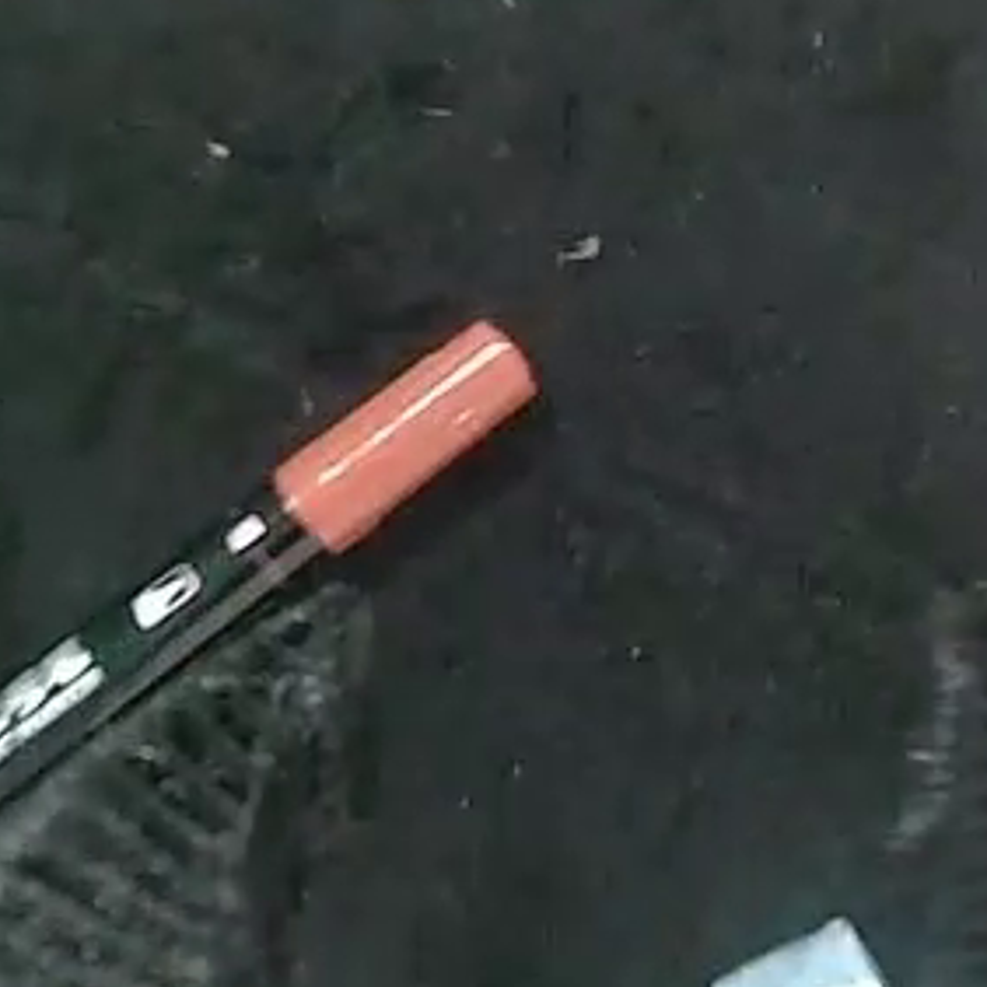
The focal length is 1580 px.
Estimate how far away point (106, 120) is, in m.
0.16
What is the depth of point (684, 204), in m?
0.16
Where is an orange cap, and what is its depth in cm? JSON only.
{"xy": [460, 390], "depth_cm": 15.3}
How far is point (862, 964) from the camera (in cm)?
15.8
